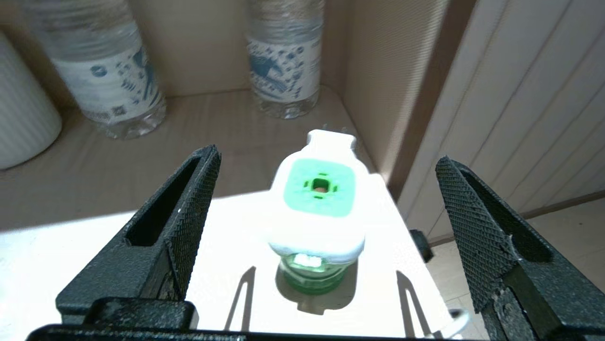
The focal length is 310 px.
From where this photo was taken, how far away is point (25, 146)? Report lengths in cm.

25.1

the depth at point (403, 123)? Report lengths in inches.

8.0

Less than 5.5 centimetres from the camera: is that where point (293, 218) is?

no

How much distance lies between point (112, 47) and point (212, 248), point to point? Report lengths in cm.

16.7

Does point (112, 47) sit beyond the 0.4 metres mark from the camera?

no

